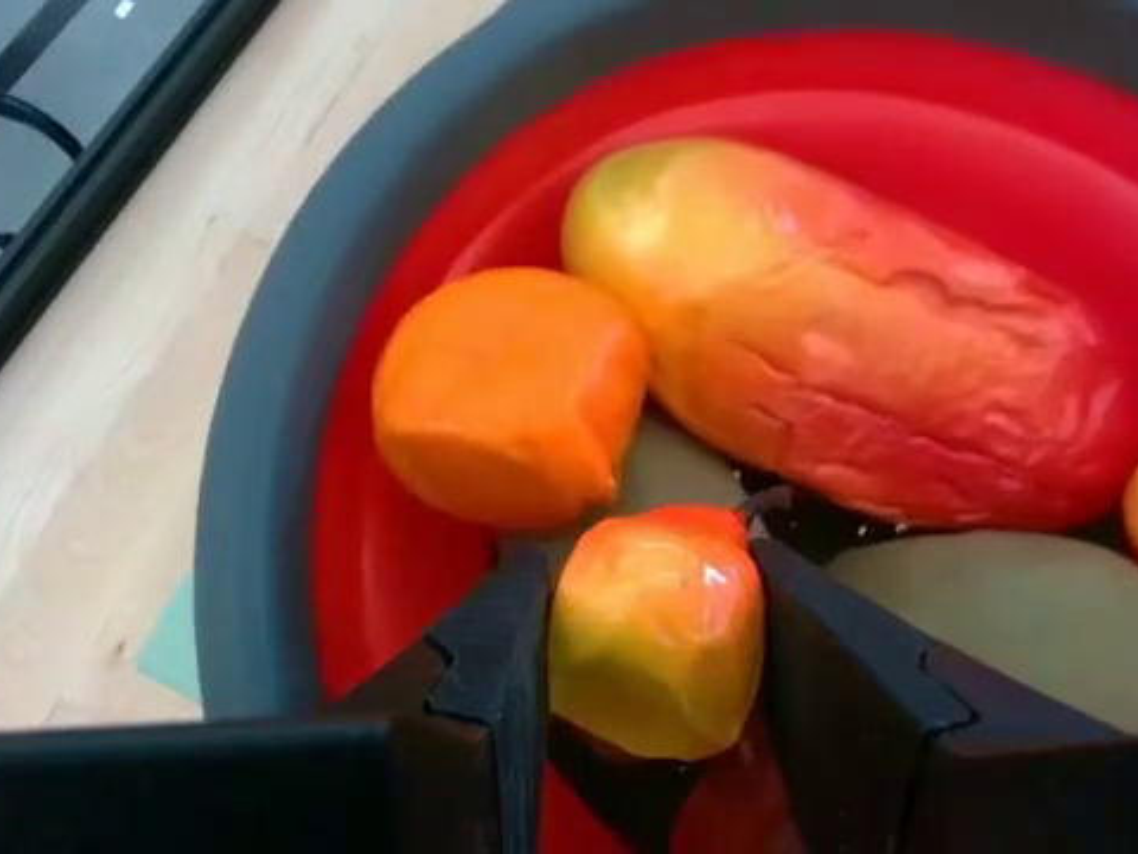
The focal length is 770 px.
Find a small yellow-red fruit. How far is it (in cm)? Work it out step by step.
Location: (655, 627)
Opposite edges: (655, 508), (655, 757)
Apparent size = 757 - 508 = 249 px
Real size ≈ 2.9 cm
Distance = focal length × real size / apparent size = 770 × 2.9 / 249 = 9.0 cm
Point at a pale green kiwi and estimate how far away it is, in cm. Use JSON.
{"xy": [1013, 622], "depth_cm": 12.4}
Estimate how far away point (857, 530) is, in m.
0.144
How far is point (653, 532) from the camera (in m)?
0.093
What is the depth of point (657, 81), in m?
0.138
